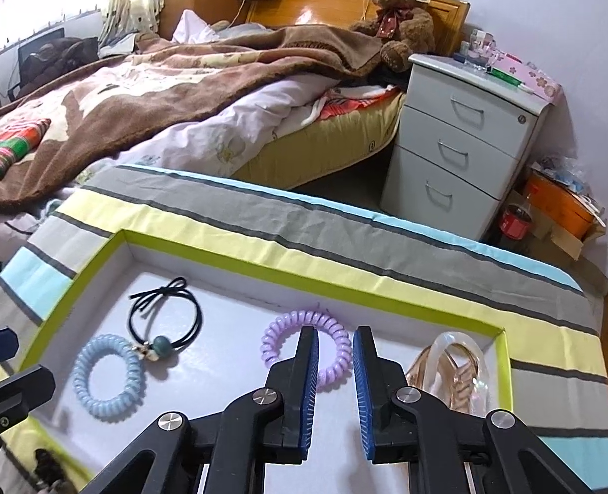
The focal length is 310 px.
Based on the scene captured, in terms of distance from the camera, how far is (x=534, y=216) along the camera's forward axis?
31.57 inches

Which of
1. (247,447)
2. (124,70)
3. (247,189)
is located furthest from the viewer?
(124,70)

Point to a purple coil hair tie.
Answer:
(280,333)

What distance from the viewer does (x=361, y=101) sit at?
821mm

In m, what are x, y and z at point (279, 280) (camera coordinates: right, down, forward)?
(-0.015, 0.020, 0.186)

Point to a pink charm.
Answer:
(48,479)

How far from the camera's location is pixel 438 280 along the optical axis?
22.5 cm

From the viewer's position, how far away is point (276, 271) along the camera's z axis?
18.3 centimetres

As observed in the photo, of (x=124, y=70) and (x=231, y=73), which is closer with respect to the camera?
(x=231, y=73)

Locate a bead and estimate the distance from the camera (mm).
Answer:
(162, 346), 160 mm

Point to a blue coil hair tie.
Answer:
(108, 375)

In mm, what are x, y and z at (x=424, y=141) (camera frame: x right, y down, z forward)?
(356, -321, 835)

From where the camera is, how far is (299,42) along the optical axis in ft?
2.873

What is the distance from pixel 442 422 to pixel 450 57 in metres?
1.249

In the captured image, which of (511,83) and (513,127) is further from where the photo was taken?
(511,83)

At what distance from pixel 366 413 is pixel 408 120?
928 mm

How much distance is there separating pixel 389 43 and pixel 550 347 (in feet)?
3.117

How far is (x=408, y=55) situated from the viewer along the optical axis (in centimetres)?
76.0

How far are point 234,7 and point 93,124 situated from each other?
1663 millimetres

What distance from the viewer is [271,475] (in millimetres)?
124

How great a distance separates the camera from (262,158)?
0.665 m
